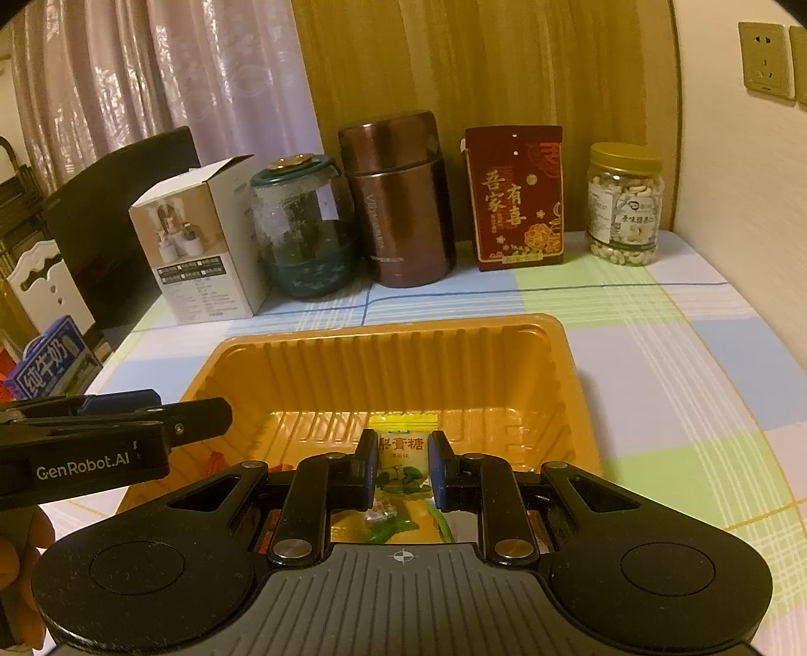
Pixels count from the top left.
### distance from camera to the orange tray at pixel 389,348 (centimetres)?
26.7 cm

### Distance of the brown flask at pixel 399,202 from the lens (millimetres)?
382 mm

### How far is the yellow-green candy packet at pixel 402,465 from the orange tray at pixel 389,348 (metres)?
0.144 m

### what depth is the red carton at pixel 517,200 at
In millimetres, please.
373 mm

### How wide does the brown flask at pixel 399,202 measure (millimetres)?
105 mm

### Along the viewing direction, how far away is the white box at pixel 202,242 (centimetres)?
37.9 cm

